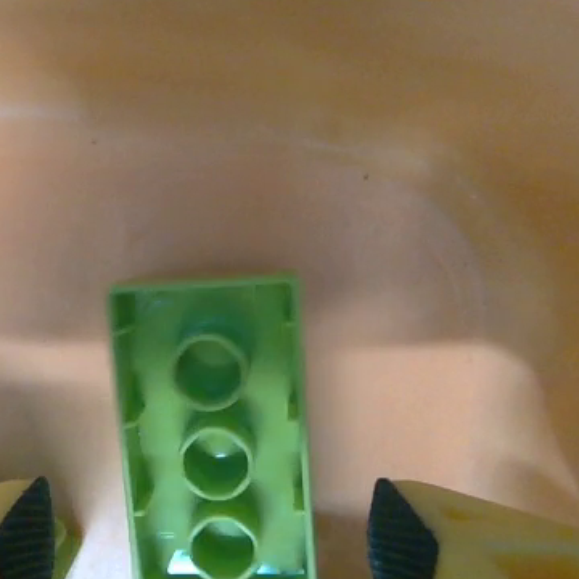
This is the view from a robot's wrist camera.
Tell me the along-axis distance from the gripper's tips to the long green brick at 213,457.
Looks like 1.6cm.
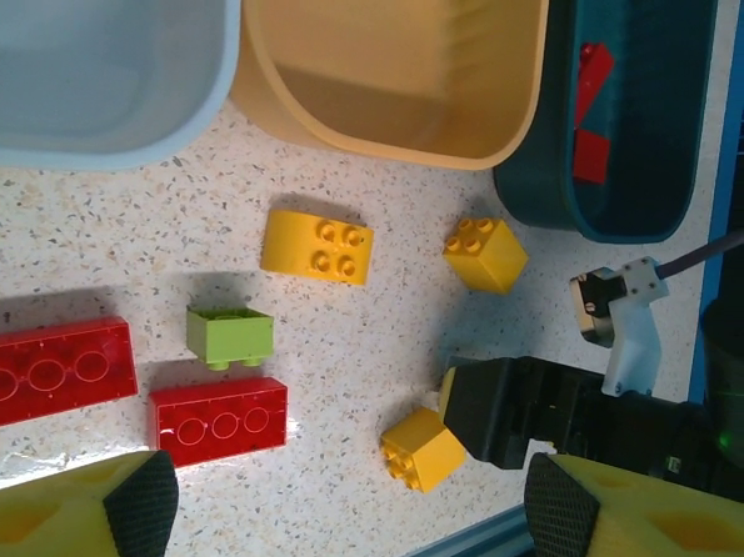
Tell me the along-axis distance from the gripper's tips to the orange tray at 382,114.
Looks like 22.8cm.
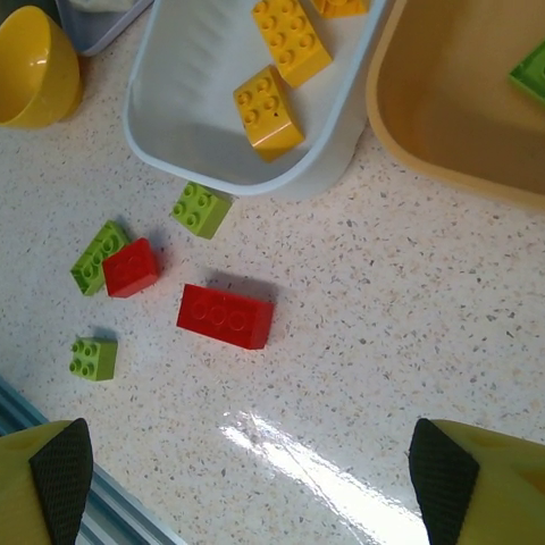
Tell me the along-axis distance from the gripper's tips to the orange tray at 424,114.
Looks like 20.6cm.
